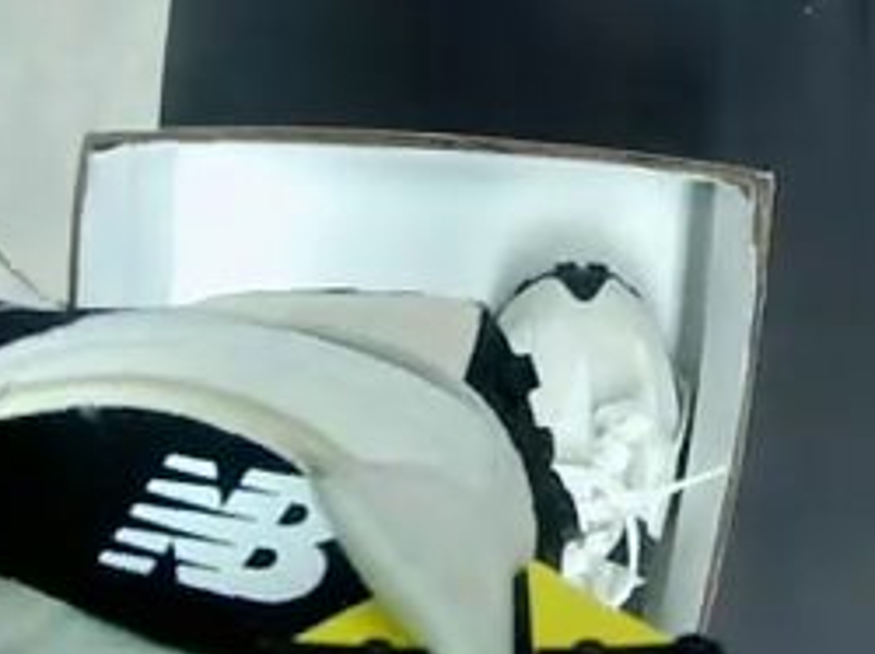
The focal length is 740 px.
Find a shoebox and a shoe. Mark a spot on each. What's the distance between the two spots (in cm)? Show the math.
Shoebox: pixel (190, 211), depth ≈ 37.8 cm
Shoe: pixel (610, 403), depth ≈ 31.1 cm
Difference in the image plane ≈ 23.2 cm
Depth difference = 37.8 - 31.1 = 6.7 cm
Total distance = √(difference in the image plane² + depth difference²) = √(23.2² + 6.7²) = 24.1 cm
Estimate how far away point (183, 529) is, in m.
0.14
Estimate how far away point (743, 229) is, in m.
0.28
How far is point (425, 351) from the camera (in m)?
0.15
